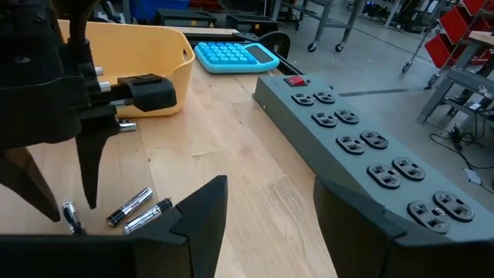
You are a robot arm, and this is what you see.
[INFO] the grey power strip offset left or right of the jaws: 99 mm right
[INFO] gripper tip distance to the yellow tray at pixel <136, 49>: 358 mm
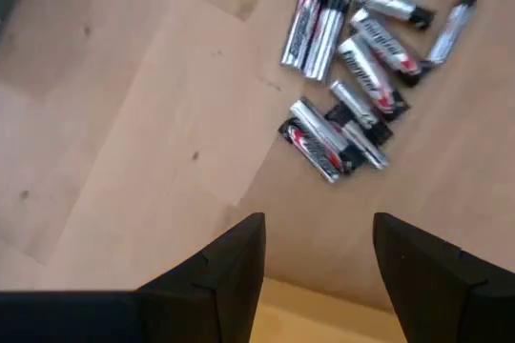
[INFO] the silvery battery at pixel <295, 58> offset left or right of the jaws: 11 mm left
